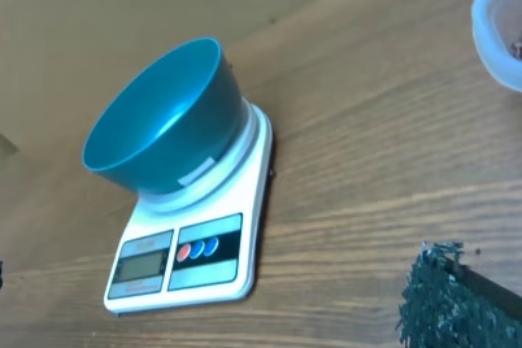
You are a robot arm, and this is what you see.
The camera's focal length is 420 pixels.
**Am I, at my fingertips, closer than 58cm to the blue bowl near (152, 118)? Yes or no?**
yes

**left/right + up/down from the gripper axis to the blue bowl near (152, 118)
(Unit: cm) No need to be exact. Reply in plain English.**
The alignment correction needed for the blue bowl near (152, 118) in the tool frame is 6cm left and 13cm down.

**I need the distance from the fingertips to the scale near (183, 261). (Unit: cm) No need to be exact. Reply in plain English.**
Right now, the scale near (183, 261) is 25cm from the gripper tips.

